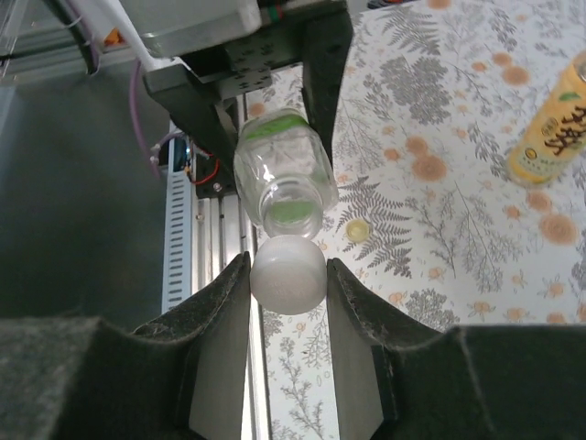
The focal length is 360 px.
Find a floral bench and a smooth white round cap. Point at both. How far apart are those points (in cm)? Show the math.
Floral bench: at (458, 137), depth ≈ 52.3 cm
Smooth white round cap: at (289, 280), depth ≈ 13.7 cm
Offset across the image ≈ 27.9 cm
Depth offset = 52.3 - 13.7 = 38.6 cm
Total distance = √(offset across the image² + depth offset²) = √(27.9² + 38.6²) = 47.6 cm
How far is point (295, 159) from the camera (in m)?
0.197
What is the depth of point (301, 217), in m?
0.179
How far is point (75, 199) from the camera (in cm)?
57.8
